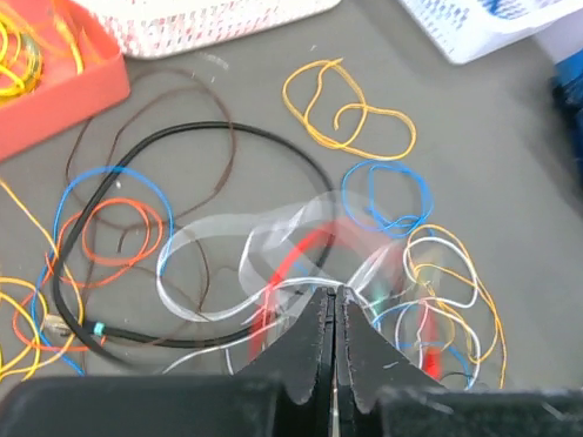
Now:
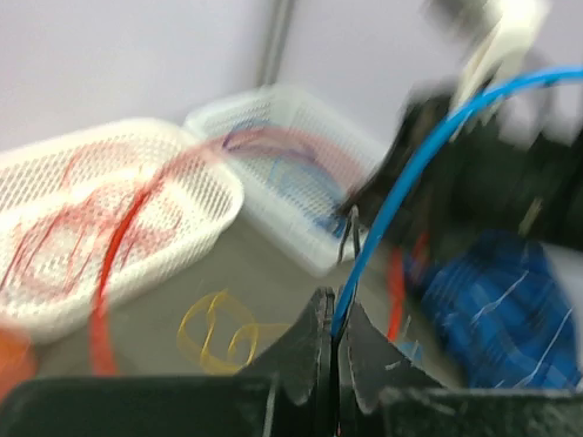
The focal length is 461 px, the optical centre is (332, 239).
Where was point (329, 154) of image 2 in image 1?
out of view
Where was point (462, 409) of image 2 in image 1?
on the gripper
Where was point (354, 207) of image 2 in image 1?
moved
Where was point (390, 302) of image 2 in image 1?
[530, 121]
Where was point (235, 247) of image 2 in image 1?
[359, 17]
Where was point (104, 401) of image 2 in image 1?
on the gripper
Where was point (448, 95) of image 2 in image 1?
out of view
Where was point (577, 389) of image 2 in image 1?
on the gripper
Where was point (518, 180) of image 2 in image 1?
out of view
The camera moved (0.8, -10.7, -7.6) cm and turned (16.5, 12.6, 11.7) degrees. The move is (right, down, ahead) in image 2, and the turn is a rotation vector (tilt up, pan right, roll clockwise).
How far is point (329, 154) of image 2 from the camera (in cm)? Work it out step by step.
Match in image 1: out of view, so can't triangulate
Depth by eye ≈ 86.6 cm
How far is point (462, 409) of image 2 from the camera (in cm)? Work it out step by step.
Match in image 1: it moves with the camera, so can't triangulate
Depth by eye ≈ 3.3 cm
